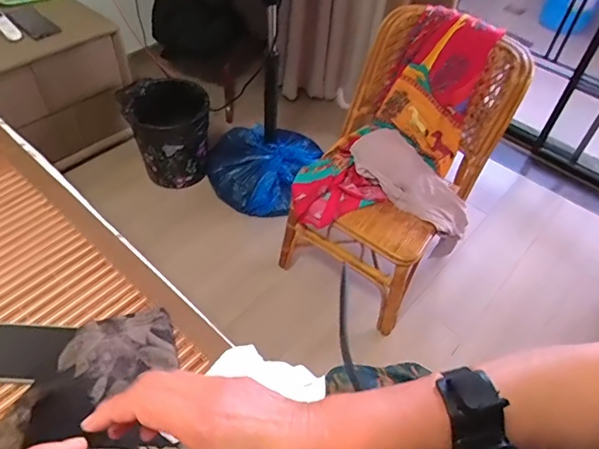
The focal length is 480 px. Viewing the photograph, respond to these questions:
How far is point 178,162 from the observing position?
144.6cm

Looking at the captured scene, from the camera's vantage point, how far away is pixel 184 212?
1.505 meters

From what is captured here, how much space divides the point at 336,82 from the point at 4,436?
1710 mm

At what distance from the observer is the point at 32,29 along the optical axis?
4.349 ft

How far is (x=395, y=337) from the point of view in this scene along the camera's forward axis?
1332 millimetres

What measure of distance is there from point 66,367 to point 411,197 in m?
0.793

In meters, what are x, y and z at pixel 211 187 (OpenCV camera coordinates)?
(-0.287, -0.121, 1.565)

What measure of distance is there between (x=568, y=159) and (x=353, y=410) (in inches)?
67.91

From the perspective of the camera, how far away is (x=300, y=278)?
56.08 inches

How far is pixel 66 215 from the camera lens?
30.20 inches

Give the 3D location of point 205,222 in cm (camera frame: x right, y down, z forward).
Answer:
(-29.2, -0.4, 149.9)

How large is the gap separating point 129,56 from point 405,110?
39.66 inches

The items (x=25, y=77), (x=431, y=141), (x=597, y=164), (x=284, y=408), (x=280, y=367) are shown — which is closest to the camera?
(x=284, y=408)

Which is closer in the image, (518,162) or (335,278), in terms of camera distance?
(335,278)

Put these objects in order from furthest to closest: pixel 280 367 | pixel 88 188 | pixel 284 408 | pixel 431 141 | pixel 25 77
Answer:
pixel 88 188, pixel 25 77, pixel 431 141, pixel 280 367, pixel 284 408

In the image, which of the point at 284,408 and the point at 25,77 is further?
the point at 25,77

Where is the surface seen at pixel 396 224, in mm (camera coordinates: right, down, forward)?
(218, 0, 1071)

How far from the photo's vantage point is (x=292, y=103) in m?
1.908

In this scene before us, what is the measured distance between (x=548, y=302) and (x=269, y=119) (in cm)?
126.9

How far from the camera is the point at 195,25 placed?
1.801m

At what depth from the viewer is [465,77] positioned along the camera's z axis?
1163 millimetres

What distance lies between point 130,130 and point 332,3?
87.4cm

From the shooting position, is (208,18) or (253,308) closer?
(253,308)
